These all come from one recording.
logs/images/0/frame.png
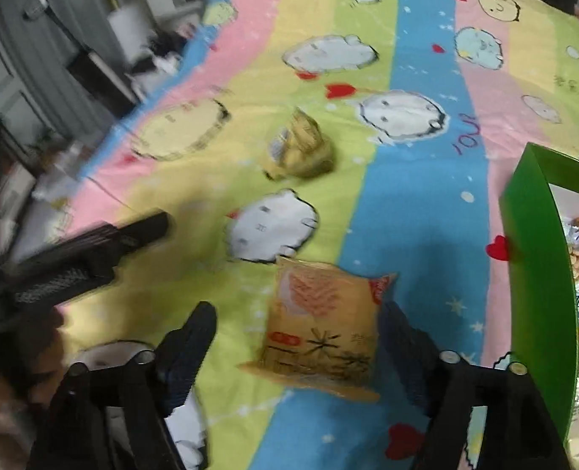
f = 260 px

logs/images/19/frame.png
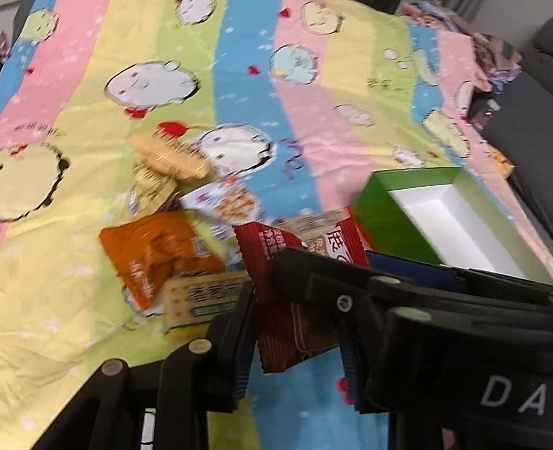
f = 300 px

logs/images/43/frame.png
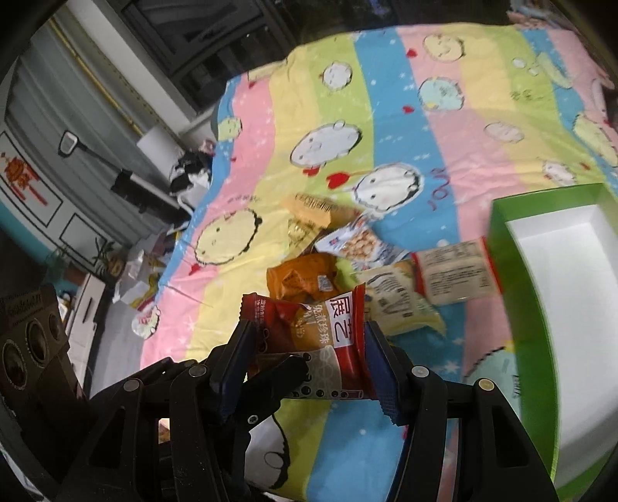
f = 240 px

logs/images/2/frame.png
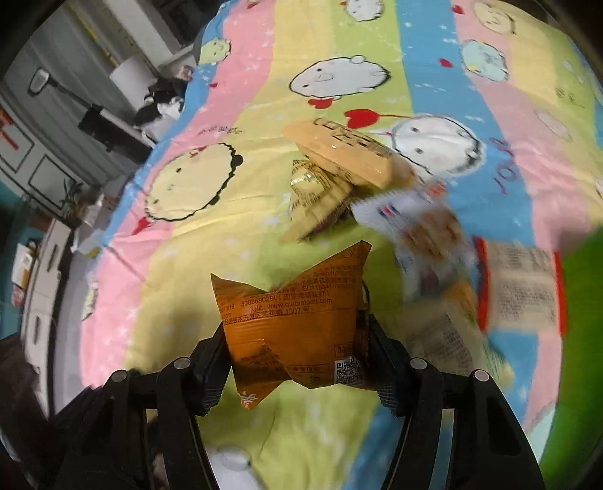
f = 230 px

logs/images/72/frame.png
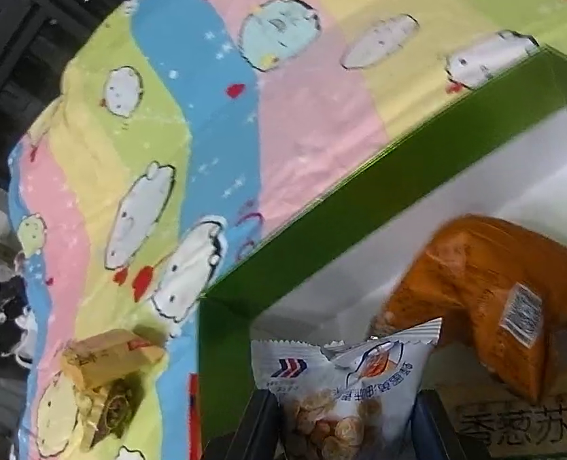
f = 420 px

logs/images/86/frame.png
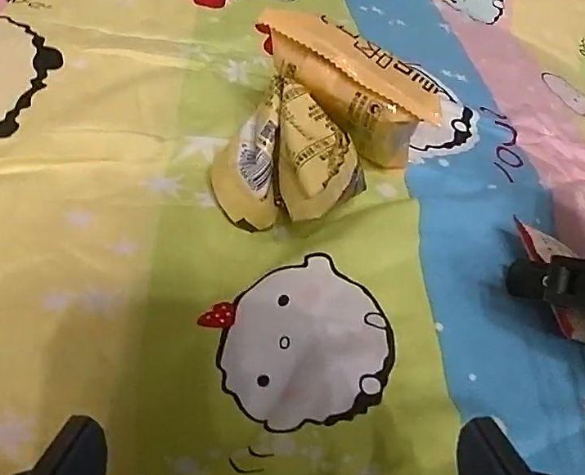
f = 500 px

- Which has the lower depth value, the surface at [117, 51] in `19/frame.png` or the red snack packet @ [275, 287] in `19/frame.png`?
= red snack packet @ [275, 287] in `19/frame.png`
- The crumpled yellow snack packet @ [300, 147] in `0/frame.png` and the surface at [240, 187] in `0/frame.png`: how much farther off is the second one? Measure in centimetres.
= 3.8
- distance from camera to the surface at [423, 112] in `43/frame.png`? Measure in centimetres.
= 38.3
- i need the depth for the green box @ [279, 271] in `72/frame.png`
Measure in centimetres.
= 19.5
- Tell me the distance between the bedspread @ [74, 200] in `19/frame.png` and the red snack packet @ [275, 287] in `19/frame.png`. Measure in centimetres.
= 26.0
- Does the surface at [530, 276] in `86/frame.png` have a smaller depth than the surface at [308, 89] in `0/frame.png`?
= yep
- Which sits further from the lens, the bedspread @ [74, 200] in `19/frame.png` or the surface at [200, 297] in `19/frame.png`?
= bedspread @ [74, 200] in `19/frame.png`
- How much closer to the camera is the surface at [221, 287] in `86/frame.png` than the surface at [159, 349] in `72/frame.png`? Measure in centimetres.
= 15.3
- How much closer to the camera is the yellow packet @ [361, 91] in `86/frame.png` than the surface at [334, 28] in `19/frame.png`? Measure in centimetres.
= 36.4
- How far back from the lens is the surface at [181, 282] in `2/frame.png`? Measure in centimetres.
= 19.7
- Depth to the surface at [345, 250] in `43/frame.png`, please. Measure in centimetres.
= 24.0
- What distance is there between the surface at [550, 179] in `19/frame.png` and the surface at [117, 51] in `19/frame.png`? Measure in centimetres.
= 105.8
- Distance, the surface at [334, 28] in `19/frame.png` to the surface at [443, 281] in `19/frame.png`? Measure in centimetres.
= 63.6
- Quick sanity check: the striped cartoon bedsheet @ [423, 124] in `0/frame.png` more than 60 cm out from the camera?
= nope
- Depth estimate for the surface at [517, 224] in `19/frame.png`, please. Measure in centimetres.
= 49.0
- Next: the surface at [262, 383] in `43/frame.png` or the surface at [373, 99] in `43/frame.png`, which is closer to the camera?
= surface at [262, 383] in `43/frame.png`
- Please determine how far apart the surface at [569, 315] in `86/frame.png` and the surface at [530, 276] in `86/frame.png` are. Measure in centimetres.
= 3.1
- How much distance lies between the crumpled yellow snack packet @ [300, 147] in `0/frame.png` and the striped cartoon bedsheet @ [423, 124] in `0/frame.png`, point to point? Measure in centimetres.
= 15.0
